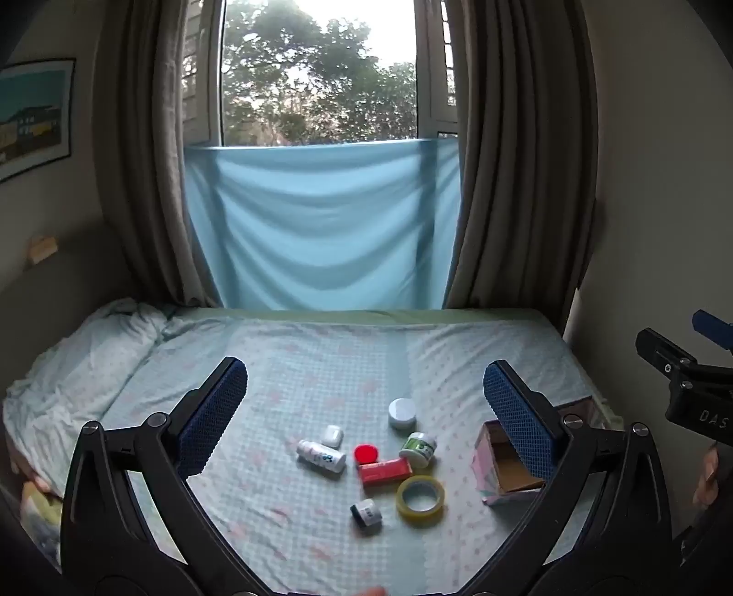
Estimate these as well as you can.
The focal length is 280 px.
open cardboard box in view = yes
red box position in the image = (385, 472)
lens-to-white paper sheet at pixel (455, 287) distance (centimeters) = no white paper sheet in view
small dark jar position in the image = (367, 514)
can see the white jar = yes
